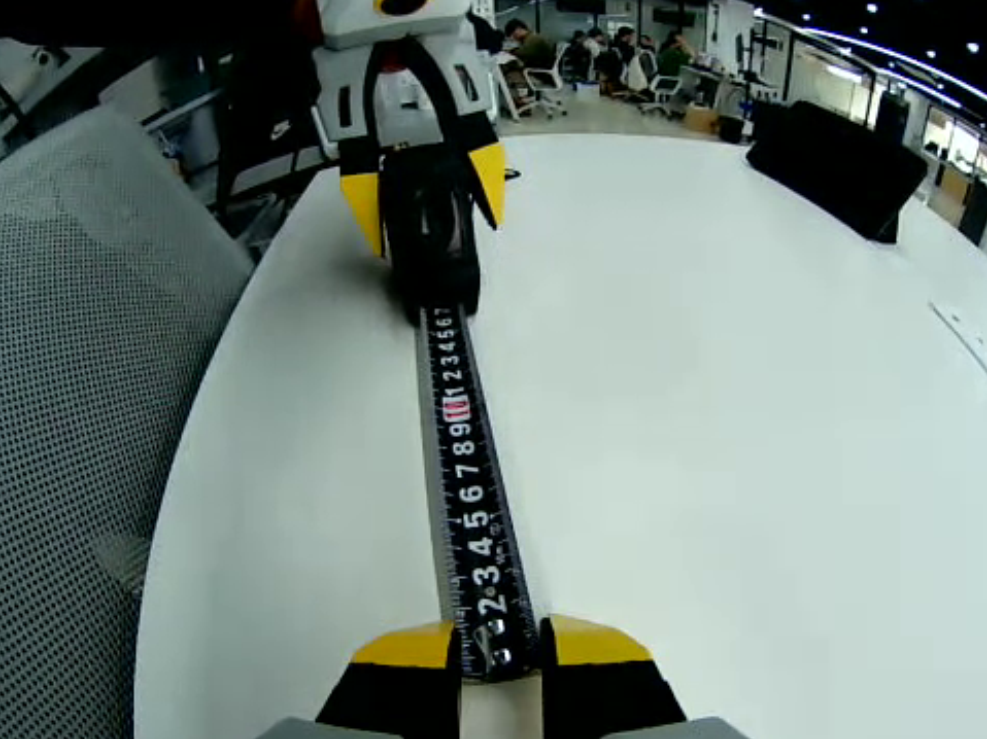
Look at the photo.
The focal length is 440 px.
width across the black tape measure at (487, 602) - 24 mm.
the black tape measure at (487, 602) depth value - 119 mm.
